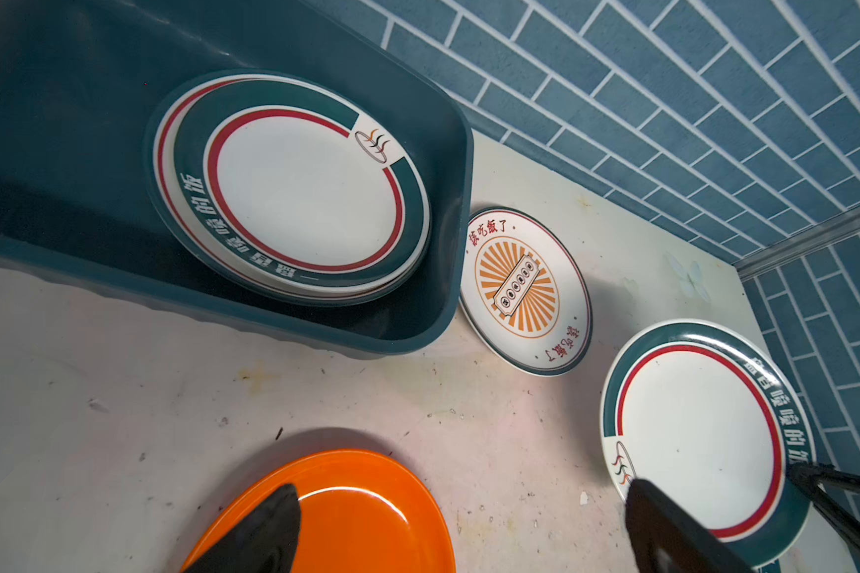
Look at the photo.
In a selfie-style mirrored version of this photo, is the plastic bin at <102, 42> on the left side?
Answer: no
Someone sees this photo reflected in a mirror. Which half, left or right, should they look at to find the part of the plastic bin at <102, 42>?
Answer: right
